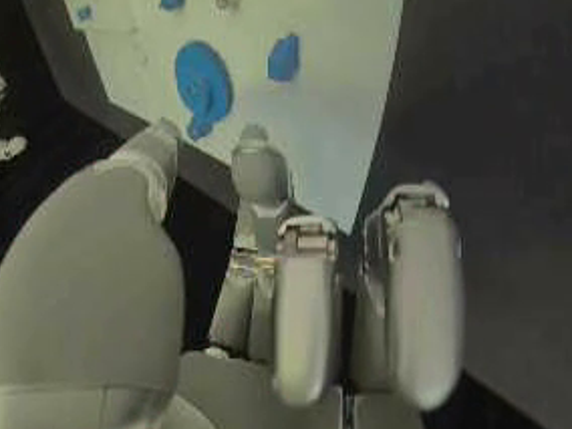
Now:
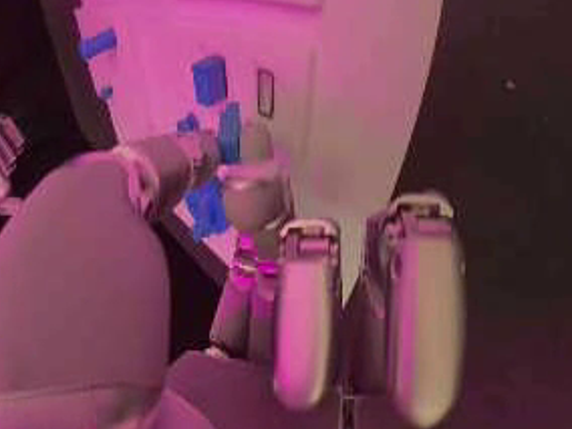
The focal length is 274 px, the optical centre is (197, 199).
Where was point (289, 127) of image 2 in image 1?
out of view
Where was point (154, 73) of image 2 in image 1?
out of view
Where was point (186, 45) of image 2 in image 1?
out of view
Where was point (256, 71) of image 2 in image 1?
out of view
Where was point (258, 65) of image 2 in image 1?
out of view
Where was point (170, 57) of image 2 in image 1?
out of view
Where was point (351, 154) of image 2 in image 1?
out of view
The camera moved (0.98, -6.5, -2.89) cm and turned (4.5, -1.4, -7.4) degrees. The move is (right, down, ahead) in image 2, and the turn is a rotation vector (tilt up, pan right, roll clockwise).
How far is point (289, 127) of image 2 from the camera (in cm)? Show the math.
Match in image 1: out of view, so can't triangulate
Estimated depth ≈ 14.6 cm
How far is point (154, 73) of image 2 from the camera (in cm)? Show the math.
Match in image 1: out of view, so can't triangulate
Estimated depth ≈ 23.9 cm
